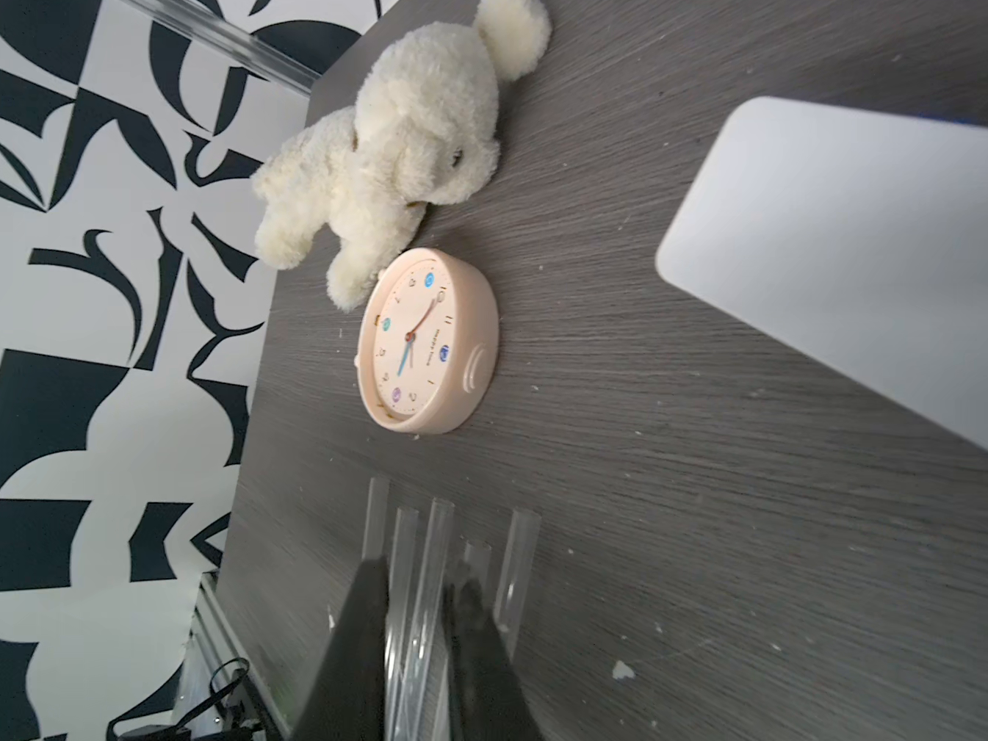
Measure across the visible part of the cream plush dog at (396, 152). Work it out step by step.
Actual size ≈ 27.5 cm
Edge pixels: (278, 267), (545, 9)
Size in pixels = √((545 − 278)² + (267 − 9)²) = 371 px
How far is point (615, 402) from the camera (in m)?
0.256
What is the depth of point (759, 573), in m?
0.192
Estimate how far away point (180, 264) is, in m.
0.692
